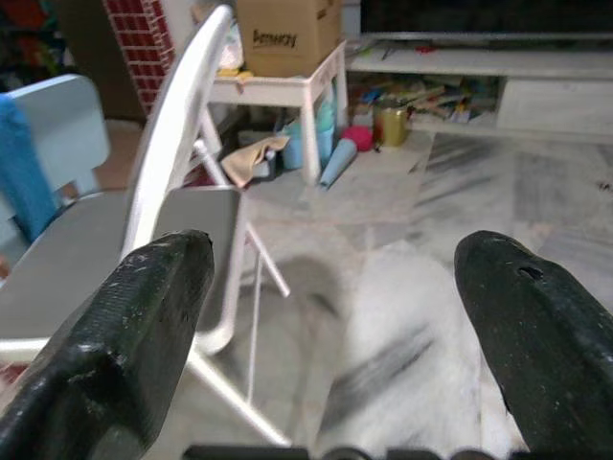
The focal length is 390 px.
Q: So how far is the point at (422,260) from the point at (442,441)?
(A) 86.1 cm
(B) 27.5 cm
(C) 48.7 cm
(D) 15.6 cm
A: (C) 48.7 cm
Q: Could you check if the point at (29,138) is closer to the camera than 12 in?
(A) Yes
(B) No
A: (B) No
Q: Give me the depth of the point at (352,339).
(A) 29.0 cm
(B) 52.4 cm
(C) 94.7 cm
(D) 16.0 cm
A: (C) 94.7 cm
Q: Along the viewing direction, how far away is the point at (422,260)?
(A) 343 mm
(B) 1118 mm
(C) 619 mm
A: (B) 1118 mm
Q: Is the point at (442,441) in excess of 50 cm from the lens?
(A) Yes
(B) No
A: (A) Yes
